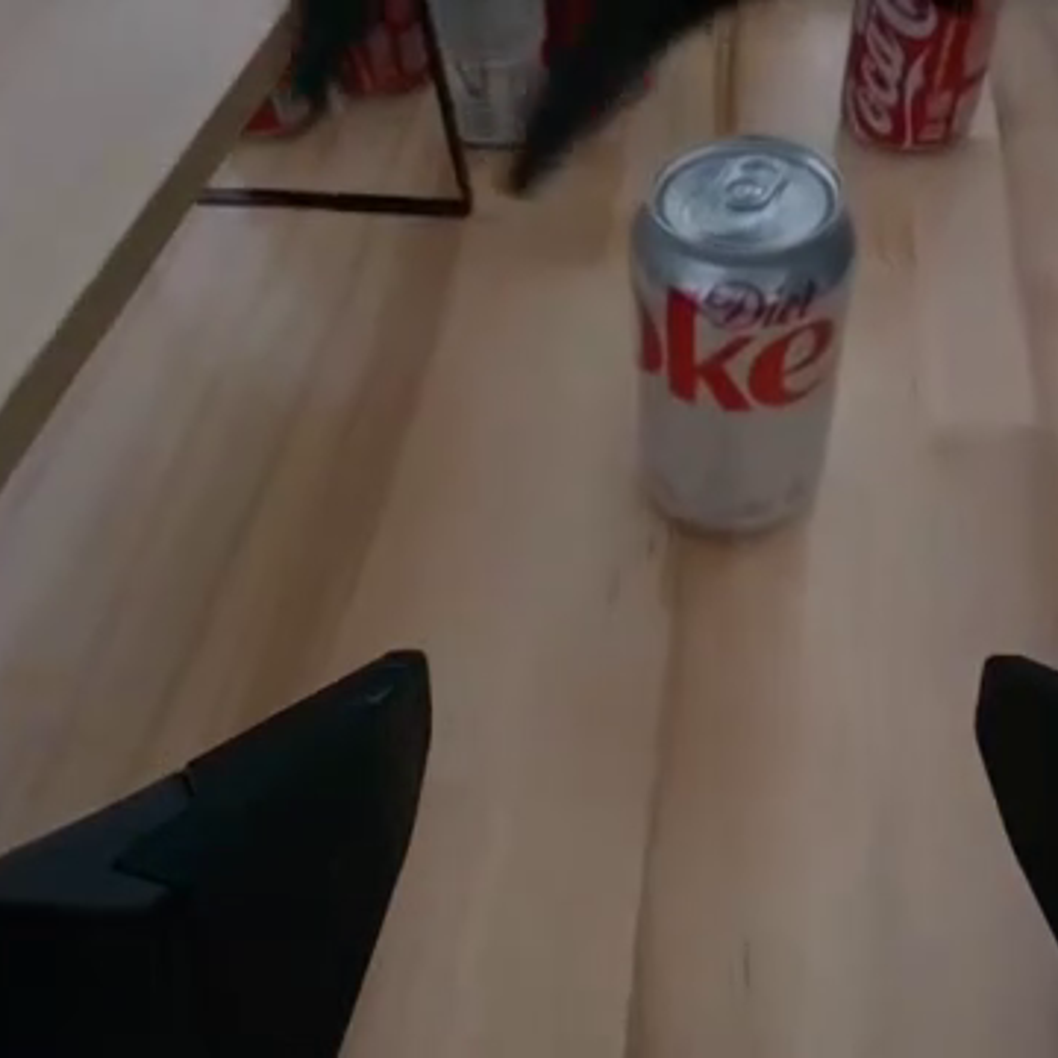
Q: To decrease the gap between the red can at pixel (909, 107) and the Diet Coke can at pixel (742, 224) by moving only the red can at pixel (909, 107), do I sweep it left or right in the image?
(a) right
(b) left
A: b
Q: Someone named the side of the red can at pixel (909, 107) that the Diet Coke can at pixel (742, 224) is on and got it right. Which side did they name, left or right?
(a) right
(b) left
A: b
